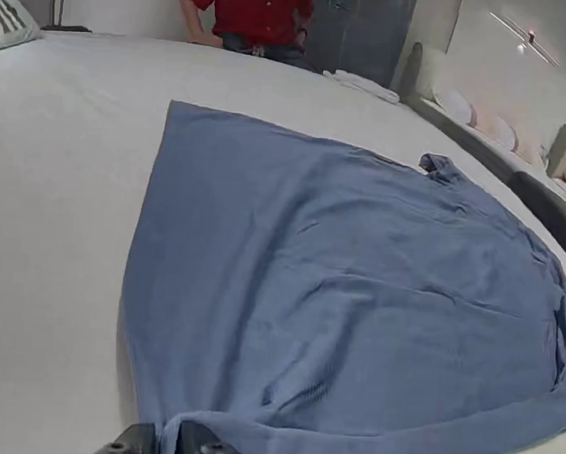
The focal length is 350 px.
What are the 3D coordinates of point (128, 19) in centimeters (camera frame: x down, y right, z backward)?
(-160.4, -99.8, -222.3)

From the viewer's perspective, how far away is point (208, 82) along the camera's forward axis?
67.6 cm

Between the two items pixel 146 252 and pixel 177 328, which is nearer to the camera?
pixel 177 328

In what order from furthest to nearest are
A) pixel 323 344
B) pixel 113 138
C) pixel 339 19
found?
1. pixel 339 19
2. pixel 113 138
3. pixel 323 344

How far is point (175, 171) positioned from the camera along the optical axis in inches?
12.37

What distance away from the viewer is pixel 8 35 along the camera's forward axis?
0.681m

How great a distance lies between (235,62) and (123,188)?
87.1 cm

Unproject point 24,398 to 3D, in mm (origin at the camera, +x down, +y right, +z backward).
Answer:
(76, -111, -114)

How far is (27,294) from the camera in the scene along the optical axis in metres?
0.156

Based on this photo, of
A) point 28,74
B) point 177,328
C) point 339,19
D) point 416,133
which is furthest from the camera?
point 339,19

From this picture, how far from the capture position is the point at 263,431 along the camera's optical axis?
142 millimetres

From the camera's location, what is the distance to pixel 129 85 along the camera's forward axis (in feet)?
1.723

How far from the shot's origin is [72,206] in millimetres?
230

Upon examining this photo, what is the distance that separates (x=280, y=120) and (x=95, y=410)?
51.0 cm

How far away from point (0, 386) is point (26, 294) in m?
0.060

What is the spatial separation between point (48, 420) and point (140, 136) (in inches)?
12.48

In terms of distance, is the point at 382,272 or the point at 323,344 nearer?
the point at 323,344

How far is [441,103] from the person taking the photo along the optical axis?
108.87 inches

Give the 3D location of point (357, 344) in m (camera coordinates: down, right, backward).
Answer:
(0.071, 0.050, -0.217)

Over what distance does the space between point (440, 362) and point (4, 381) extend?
26.8 centimetres

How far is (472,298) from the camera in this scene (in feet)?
1.042

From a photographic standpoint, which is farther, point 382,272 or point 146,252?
point 382,272

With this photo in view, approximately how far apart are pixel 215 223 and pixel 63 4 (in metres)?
2.840
